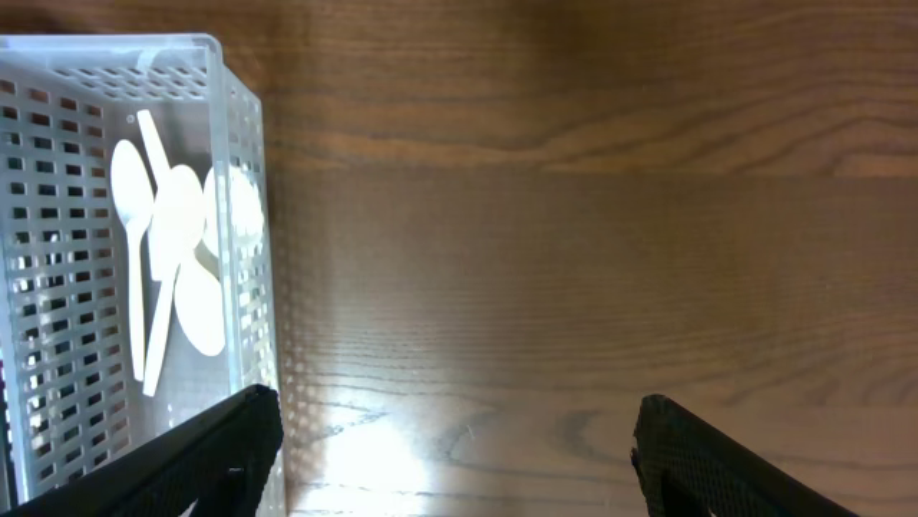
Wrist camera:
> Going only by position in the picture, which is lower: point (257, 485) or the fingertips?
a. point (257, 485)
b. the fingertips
a
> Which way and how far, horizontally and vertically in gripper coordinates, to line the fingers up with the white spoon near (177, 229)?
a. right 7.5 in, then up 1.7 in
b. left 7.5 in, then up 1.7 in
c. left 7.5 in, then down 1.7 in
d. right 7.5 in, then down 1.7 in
c
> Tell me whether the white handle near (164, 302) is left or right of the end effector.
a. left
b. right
a
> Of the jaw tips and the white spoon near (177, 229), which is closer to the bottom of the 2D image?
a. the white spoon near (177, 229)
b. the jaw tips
b
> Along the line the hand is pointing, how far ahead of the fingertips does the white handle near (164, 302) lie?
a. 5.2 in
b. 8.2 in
b
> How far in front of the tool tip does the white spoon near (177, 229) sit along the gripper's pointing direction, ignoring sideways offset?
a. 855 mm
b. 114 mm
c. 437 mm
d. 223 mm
d
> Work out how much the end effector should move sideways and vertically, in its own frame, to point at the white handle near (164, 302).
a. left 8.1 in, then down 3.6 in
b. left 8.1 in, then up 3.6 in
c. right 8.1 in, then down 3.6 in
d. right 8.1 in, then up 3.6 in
a
